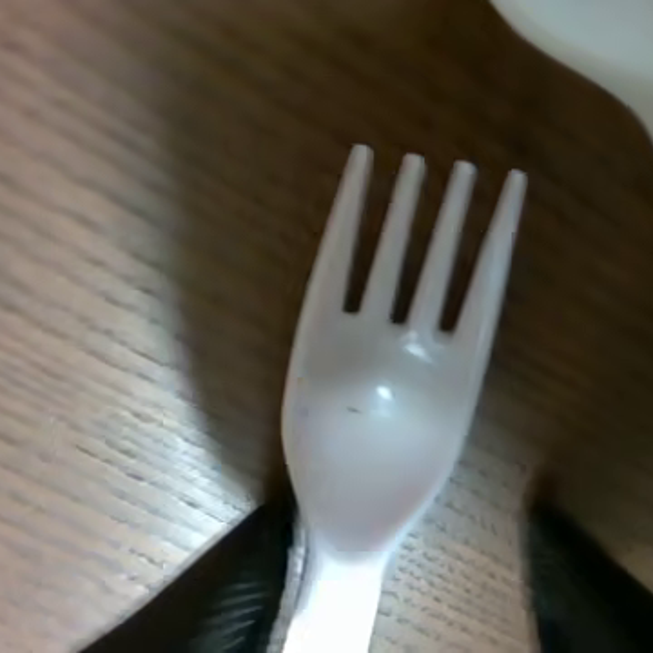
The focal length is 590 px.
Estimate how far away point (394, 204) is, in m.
0.071
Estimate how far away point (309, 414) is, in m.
0.078
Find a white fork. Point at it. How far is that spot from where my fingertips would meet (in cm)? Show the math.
Where the fingertips would meet: at (393, 536), depth ≈ 9.5 cm
White fork: at (381, 409), depth ≈ 7.8 cm
Forward = object depth - fingertip depth = 7.8 - 9.5 = -1.7 cm
Right of the fingertips ≈ -0.1 cm
Down from the fingertips ≈ -2.3 cm
Straight-line distance = √(forward² + right² + down²) = √((-1.7)² + (-0.1)² + (-2.3)²) = 2.9 cm
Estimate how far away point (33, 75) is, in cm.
6.7
